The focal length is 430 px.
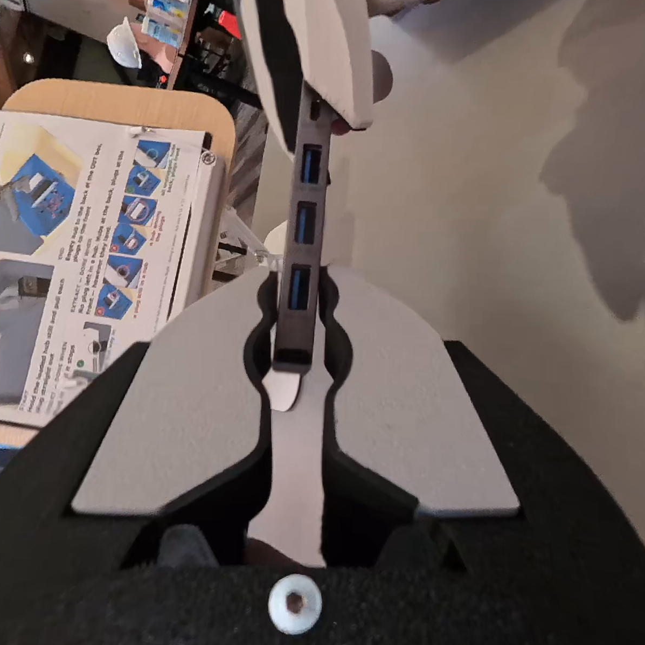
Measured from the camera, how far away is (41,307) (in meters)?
0.37

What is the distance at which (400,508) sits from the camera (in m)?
0.07

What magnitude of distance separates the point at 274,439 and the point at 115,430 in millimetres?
397

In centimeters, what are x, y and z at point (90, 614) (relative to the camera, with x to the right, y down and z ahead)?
(-2.6, 3.2, 4.9)

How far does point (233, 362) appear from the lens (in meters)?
0.09

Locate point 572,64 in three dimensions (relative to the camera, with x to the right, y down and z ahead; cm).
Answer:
(13.0, -13.5, 22.7)

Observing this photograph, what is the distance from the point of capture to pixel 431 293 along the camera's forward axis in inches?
11.39

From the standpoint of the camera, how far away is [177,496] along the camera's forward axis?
6.5cm

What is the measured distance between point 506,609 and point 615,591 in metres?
0.02

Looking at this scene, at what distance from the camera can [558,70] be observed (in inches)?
9.17

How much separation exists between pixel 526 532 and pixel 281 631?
3.6 cm

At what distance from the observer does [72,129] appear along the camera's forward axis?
391mm

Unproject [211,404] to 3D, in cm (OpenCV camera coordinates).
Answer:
(-2.1, 1.5, 7.9)

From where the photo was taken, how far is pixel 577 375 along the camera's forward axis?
0.20 meters

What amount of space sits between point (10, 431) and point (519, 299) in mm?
398

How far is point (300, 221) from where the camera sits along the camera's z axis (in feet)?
0.40
